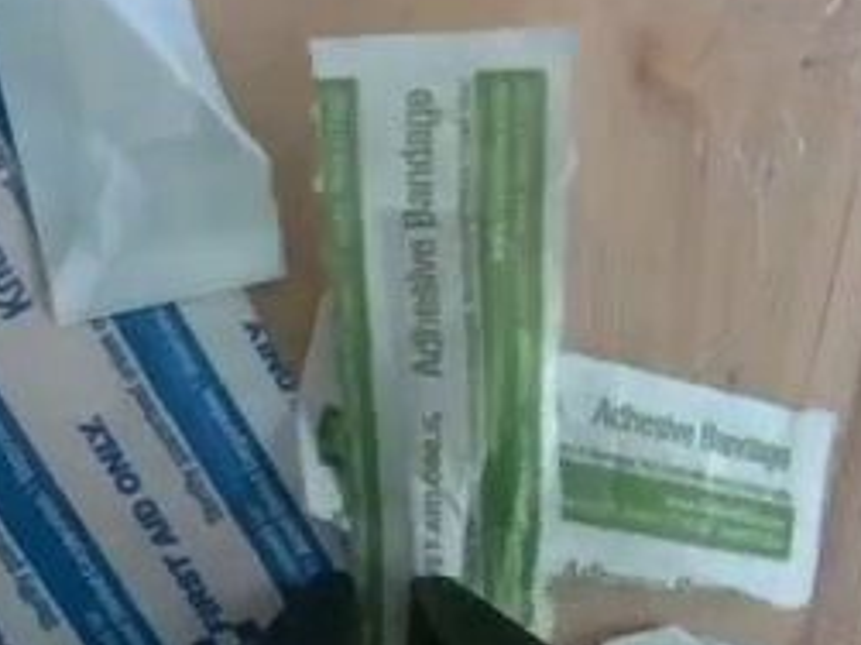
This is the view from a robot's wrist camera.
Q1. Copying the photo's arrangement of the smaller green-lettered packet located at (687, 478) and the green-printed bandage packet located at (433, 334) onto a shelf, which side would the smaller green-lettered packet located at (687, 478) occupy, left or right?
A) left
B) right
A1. B

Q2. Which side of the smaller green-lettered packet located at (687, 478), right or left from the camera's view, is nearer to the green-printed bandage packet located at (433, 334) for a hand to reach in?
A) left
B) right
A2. A

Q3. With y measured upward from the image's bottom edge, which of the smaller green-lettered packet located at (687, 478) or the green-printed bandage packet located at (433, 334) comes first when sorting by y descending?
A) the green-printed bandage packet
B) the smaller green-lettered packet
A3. A

